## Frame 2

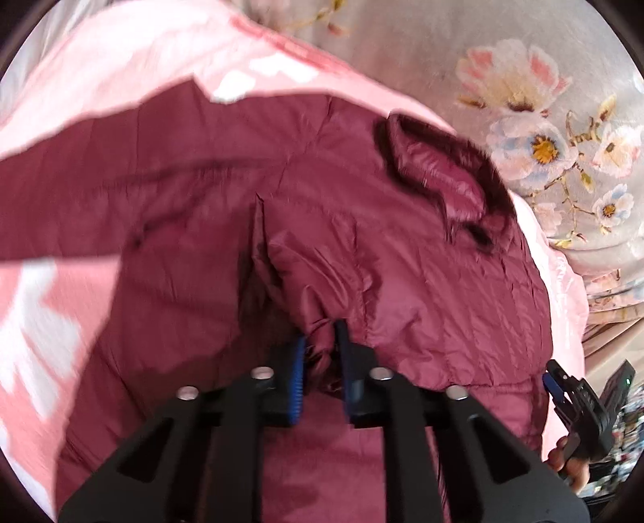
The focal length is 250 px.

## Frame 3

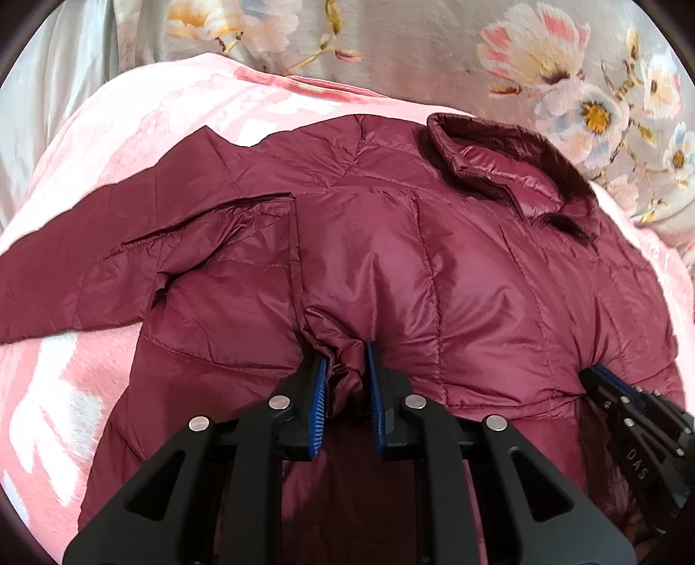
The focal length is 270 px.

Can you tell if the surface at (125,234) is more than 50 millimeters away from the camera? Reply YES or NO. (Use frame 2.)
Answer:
YES
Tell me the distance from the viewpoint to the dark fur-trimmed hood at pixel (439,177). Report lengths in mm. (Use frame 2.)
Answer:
approximately 275 millimeters
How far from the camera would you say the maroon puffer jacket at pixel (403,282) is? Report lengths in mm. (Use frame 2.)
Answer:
approximately 178 millimeters
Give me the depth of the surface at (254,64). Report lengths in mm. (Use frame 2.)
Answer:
approximately 258 millimeters
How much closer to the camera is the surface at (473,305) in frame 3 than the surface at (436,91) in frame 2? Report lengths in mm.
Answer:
206 millimeters
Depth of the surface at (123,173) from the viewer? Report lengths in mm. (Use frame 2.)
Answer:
approximately 126 millimeters
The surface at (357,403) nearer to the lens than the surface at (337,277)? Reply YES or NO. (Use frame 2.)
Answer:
YES
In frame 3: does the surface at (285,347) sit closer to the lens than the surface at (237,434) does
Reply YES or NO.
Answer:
NO
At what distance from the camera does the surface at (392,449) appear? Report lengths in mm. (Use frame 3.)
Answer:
approximately 62 millimeters
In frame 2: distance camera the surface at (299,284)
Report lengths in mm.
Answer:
approximately 117 millimeters
